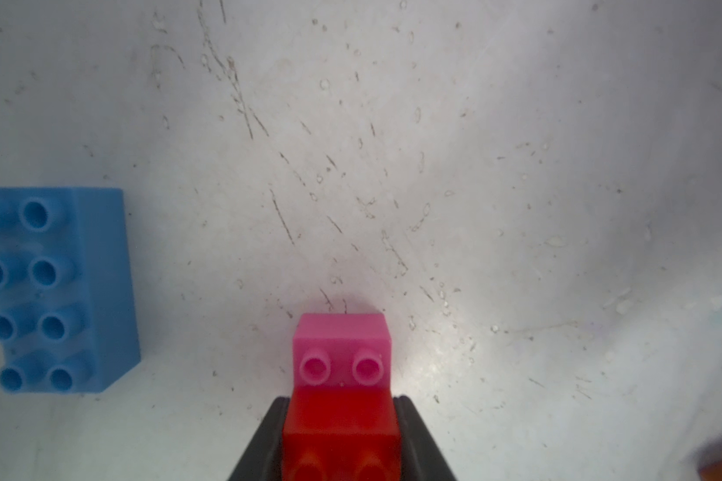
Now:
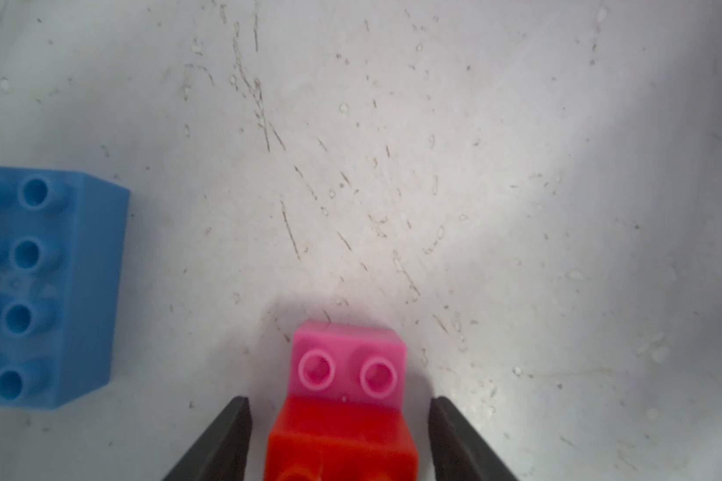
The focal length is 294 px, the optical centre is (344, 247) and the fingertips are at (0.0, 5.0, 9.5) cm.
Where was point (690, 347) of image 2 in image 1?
[653, 299]
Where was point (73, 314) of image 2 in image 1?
[98, 316]
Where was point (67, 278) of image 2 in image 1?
[86, 288]
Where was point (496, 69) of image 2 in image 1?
[487, 25]
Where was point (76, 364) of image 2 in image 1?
[111, 353]
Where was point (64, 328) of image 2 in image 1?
[94, 327]
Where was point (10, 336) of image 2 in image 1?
[50, 342]
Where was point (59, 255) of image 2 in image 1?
[73, 269]
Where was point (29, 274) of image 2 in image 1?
[51, 289]
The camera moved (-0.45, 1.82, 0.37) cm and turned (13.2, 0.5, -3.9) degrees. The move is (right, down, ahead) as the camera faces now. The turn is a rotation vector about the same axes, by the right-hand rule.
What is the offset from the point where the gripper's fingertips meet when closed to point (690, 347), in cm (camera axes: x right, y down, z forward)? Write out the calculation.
Same point in image 1: (653, 299)
Lens distortion: small
Without the rotation = (653, 299) rotated by (-13.2, -0.5, 3.9) degrees = (665, 395)
Shift in y = 395 − 347 = 48 px
Pixels from centre = 395 − 247 = 148 px
Depth = (focal length × move down − pixels from centre × move ahead) ÷ shift = (294 × 1.82 − 148 × 0.37) ÷ 48 = (535.08 − 54.76) ÷ 48 = 480.32 ÷ 48 = 10.0 cm
Right of the camera ≈ 11.8 cm
Down from the camera ≈ 3.2 cm
From the fingertips = (right, down, depth) − fingertips = (11.8, 3.2, 10.0) − (0.0, 5.0, 9.5) = (11.8, -1.8, 0.5) cm
Between the fingers? no
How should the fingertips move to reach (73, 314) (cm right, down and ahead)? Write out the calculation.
Same point in image 1: (98, 316)
Lens distortion: small
Without the rotation = (98, 316) rotated by (-13.2, -0.5, 3.9) degrees = (67, 374)
Shift in y = 374 − 314 = 60 px
Pixels from centre = 374 − 247 = 127 px
Depth = (focal length × move down − pixels from centre × move ahead) ÷ shift = (294 × 1.82 − 127 × 0.37) ÷ 60 = (535.08 − 46.99) ÷ 60 = 488.09 ÷ 60 = 8.1 cm
Right of the camera ≈ -7.5 cm
Down from the camera ≈ 1.7 cm
From the fingertips = (right, down, depth) − fingertips = (-7.5, 1.7, 8.1) − (0.0, 5.0, 9.5) = (-7.5, -3.3, -1.4) cm
Between the fingers? no
